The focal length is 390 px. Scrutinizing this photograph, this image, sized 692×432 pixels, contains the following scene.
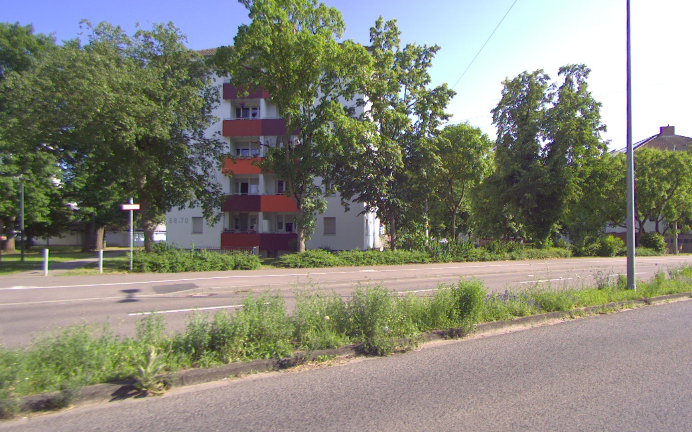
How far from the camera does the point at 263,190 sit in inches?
1155

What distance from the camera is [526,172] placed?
2592cm

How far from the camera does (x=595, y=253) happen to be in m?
31.3

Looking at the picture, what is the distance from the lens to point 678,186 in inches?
1323

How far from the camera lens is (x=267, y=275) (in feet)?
46.3

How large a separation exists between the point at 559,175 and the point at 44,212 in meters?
51.4

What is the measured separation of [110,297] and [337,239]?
62.2 ft

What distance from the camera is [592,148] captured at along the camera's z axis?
24.8 meters

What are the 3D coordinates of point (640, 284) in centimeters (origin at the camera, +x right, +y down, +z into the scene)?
(764, 171, 990)

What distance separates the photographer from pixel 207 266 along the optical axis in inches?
656

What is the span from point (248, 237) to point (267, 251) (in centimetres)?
165

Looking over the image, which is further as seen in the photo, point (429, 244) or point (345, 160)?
point (429, 244)

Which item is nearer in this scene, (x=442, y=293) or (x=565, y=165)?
(x=442, y=293)

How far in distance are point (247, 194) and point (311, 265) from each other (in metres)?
12.9

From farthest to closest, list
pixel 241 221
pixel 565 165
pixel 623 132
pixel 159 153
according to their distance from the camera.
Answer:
pixel 241 221 > pixel 565 165 > pixel 159 153 > pixel 623 132

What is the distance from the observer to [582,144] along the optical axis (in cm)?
2556

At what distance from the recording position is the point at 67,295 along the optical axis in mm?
10247

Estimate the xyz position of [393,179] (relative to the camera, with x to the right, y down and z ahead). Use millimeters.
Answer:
(2571, -1881, 21354)

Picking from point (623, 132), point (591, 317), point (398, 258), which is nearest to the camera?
point (591, 317)

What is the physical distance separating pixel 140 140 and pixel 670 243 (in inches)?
1876

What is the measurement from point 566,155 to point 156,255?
85.6 ft

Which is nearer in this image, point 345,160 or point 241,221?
point 345,160

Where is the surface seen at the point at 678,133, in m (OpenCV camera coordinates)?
(52.89, -12.61, 61.01)
